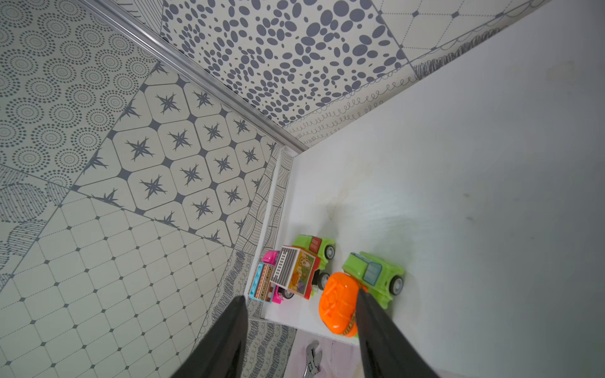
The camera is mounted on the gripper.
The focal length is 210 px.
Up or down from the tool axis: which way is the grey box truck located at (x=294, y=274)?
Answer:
down
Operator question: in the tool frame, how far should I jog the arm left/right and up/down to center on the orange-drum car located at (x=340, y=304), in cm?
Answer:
right: 2.3, down: 2.2
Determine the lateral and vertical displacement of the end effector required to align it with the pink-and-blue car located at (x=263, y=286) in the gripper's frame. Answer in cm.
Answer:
left: 3.3, down: 7.1
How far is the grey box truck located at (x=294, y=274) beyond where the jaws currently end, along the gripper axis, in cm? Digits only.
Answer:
5.0
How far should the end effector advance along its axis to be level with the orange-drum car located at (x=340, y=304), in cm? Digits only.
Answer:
1.7
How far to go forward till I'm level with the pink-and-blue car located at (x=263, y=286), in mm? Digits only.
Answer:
67
